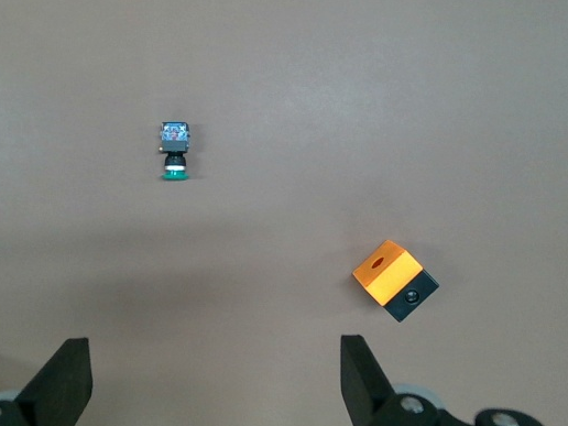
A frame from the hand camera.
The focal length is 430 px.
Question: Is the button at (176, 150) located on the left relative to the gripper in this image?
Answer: yes

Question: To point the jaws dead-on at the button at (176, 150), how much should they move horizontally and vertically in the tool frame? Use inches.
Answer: left by 3.0 inches, then up by 2.5 inches

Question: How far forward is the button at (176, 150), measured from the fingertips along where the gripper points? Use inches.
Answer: 16.9 inches

